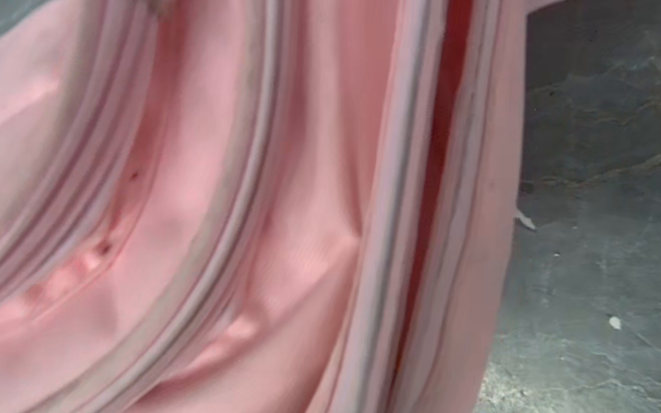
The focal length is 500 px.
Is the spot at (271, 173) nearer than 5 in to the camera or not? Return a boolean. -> True
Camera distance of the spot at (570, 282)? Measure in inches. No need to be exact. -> Around 8 in.
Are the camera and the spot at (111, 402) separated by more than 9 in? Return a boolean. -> False
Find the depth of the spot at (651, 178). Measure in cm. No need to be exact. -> Around 17 cm.
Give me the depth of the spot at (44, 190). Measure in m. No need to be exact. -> Around 0.09 m.
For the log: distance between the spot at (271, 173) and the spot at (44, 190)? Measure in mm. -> Around 37 mm.
